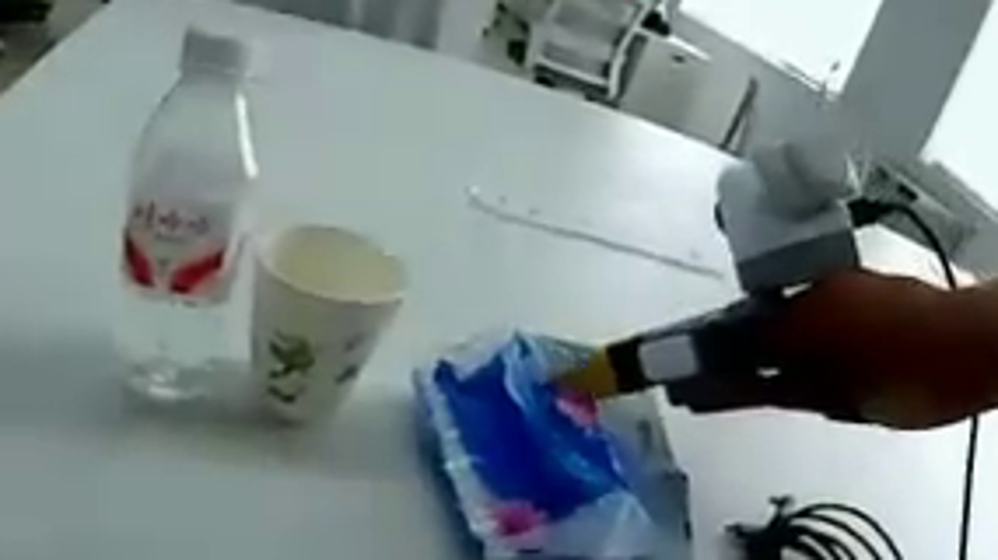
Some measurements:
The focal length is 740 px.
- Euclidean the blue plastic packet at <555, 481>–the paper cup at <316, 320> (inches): 5
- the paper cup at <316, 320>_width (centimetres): 6
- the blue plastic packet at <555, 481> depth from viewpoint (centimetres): 34
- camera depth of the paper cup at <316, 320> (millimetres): 320
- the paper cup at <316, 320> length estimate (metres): 0.09
